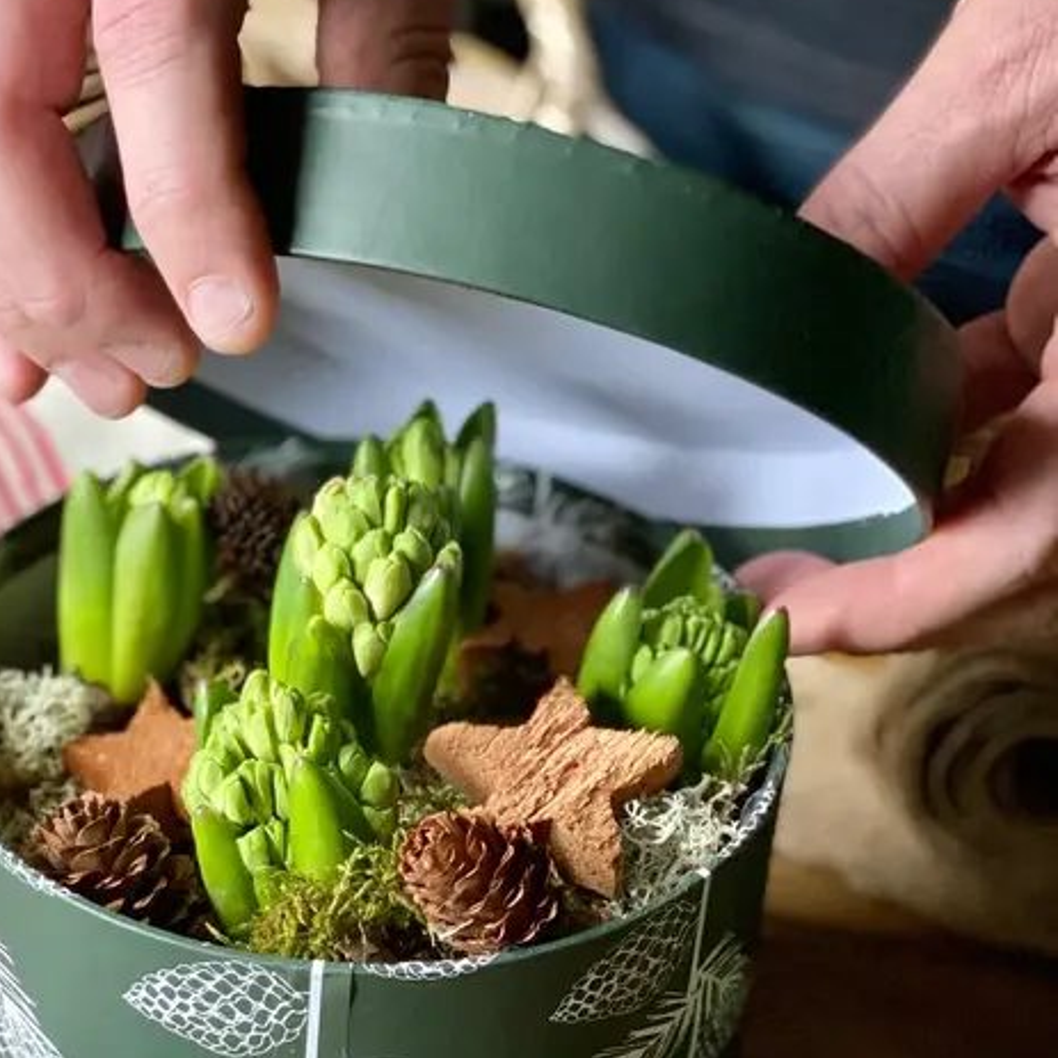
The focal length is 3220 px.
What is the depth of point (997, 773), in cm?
82.2
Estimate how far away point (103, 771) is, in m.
0.702
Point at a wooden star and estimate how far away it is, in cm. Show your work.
Position in the image: (558, 780)
Opposite edges: (430, 736), (663, 789)
Size in the image = sqrt((663 - 430)^2 + (789 - 736)^2) = 239 px
Real size: about 5.0 cm
Distance from the camera = focal length * real size / size in the image = 3220 * 5.0 / 239 = 67.4 cm
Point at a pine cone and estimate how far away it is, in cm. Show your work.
Position in the image: (119, 862)
Opposite edges: (44, 819), (197, 910)
Size in the image = sqrt((197 - 44)^2 + (910 - 819)^2) = 178 px
Real size: about 3.7 cm
Distance from the camera = focal length * real size / size in the image = 3220 * 3.7 / 178 = 66.9 cm
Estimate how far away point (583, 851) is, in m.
0.657
